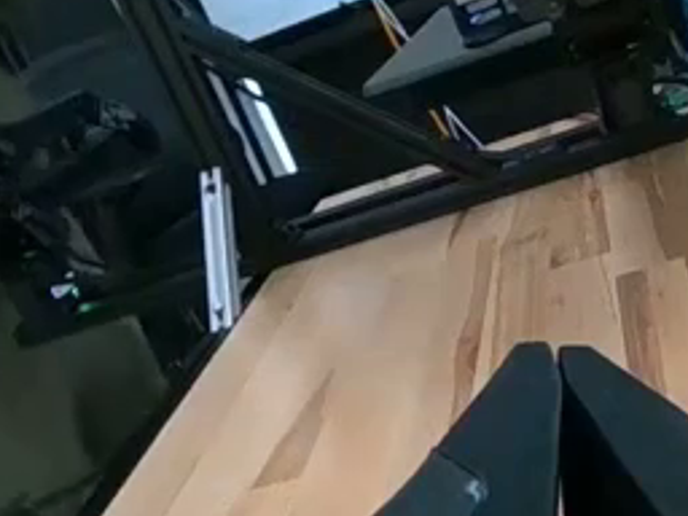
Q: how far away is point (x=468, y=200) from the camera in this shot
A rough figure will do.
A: 775 millimetres
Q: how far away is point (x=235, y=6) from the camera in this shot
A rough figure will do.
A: 3596 millimetres
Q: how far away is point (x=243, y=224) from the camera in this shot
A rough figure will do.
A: 830 millimetres
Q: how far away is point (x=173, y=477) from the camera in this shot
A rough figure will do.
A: 545 millimetres
